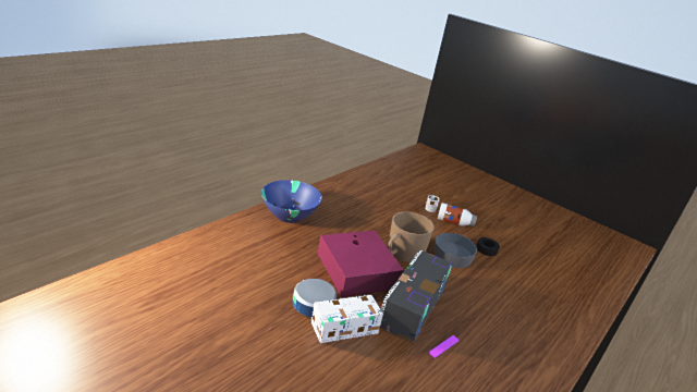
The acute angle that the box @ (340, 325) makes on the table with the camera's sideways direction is 21°.
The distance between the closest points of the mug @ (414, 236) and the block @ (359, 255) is 0.8 cm.
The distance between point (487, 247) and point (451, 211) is 14.3 cm.
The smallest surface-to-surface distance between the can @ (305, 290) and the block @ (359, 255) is 2.2 cm.
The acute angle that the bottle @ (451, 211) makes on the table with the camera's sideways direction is 17°.
